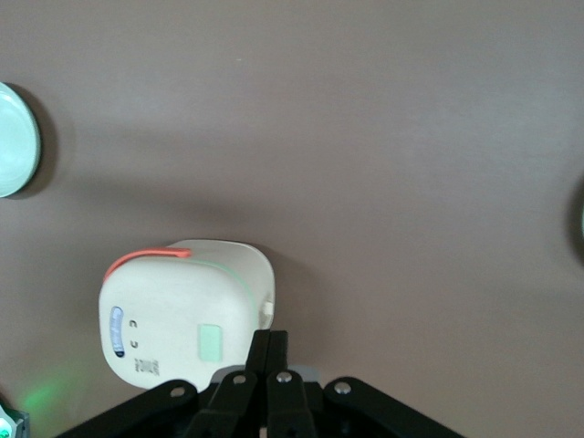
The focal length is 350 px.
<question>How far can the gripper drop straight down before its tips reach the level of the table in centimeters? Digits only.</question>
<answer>37.4</answer>
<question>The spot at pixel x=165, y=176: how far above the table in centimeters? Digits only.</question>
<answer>0.0</answer>
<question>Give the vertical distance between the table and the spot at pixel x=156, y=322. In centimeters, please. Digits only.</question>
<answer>17.7</answer>
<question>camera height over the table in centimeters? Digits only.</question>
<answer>51.6</answer>
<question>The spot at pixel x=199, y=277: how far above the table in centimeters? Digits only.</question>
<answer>17.0</answer>
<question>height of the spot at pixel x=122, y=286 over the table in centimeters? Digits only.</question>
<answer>17.4</answer>
